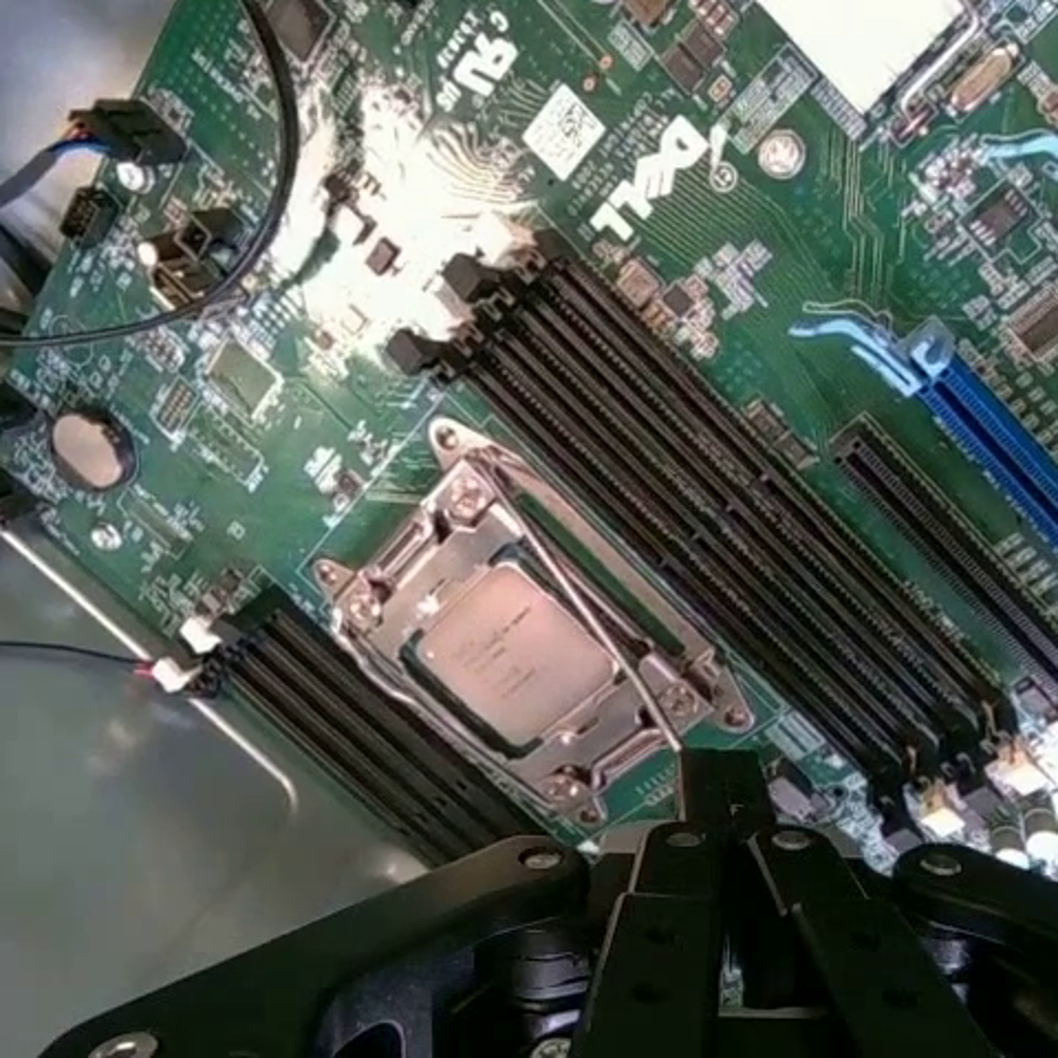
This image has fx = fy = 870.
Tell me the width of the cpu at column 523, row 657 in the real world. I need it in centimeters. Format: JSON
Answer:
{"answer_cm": 4.0}
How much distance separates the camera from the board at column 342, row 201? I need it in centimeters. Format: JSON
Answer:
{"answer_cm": 18.2}
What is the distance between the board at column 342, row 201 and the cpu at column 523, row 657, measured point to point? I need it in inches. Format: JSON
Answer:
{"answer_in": 4.3}
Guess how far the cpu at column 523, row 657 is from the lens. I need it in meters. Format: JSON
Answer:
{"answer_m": 0.212}
